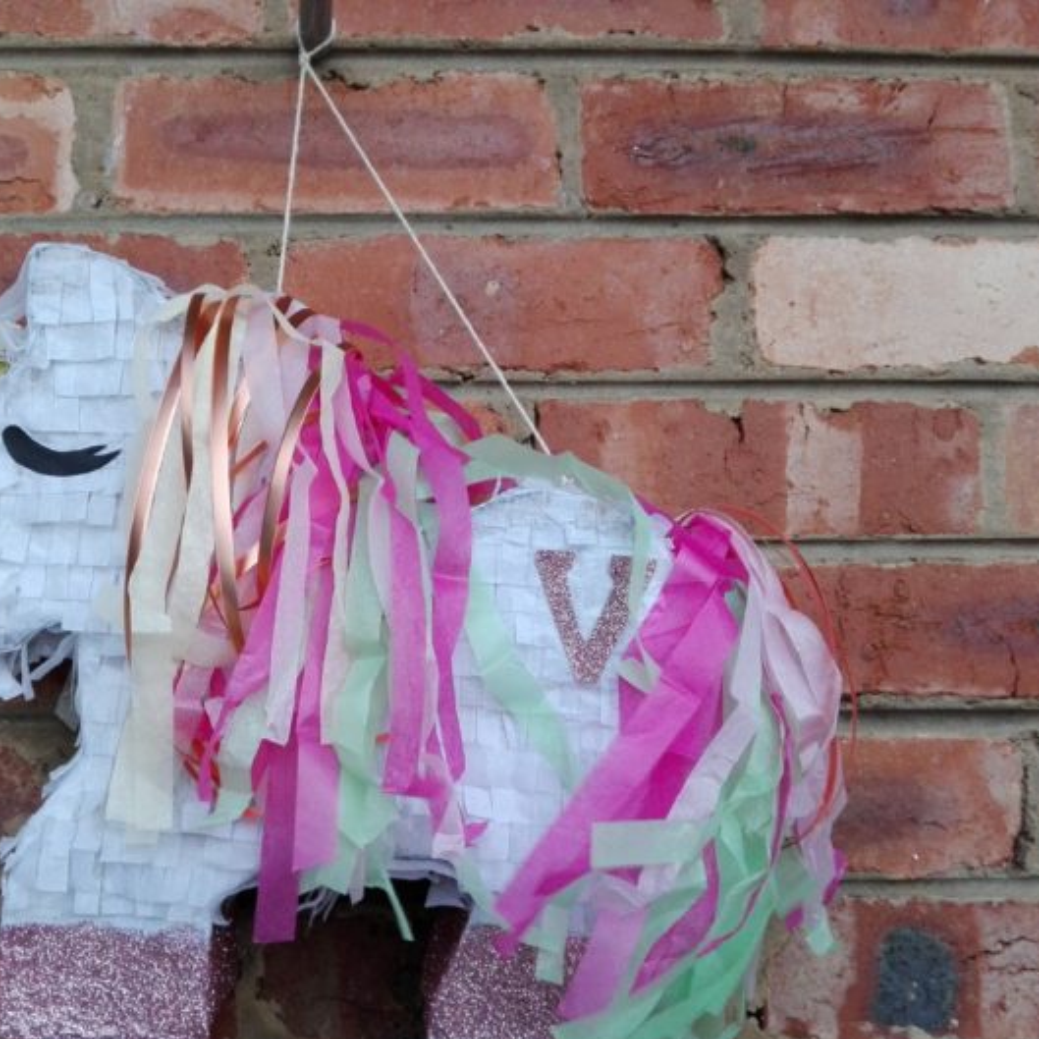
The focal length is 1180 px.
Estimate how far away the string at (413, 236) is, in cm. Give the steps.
Endpoints: (332, 26), (550, 454)
True size ≈ 22.1 cm
Size in the image = sqrt((550 - 332)^2 + (454 - 26)^2) = 480 px
Depth = focal length * true size / size in the image = 1180 * 22.1 / 480 = 54.3 cm
